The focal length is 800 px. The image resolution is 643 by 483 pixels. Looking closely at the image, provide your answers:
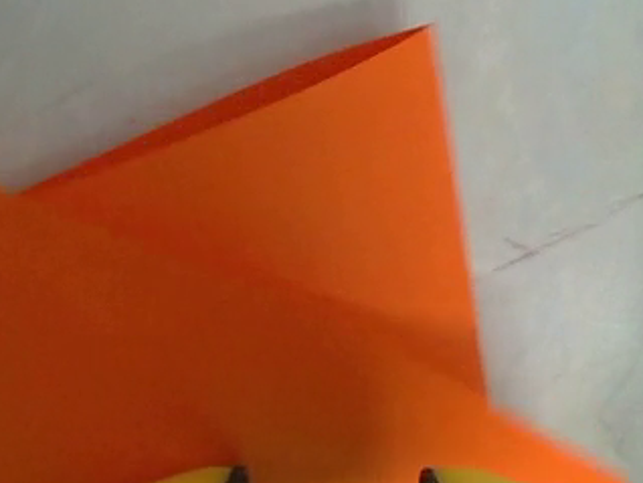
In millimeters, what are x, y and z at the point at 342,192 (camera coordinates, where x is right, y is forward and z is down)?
(2, 92, -6)

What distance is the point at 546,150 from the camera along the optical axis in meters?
0.126

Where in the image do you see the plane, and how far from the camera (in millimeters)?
(197,308), 81 millimeters

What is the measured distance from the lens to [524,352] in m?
0.136

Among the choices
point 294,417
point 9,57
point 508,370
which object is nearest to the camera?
point 9,57

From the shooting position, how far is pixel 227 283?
83 mm

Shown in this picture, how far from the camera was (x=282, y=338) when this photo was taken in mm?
88

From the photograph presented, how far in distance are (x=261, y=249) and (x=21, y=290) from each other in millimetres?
27

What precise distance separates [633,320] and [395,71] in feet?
0.291

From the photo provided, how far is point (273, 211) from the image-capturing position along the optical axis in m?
0.088

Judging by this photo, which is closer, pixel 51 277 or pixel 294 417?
pixel 51 277

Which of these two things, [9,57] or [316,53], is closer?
[9,57]

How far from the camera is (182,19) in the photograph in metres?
0.082

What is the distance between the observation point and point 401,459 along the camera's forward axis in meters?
0.109

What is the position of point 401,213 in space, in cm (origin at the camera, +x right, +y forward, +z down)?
(1.0, 9.9, -0.4)

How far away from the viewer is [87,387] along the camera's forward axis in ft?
0.251

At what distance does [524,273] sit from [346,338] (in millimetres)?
47
